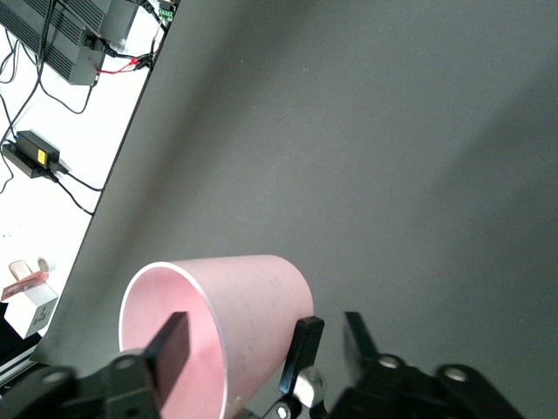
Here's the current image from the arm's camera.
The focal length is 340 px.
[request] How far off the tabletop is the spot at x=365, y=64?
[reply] 0.0 centimetres
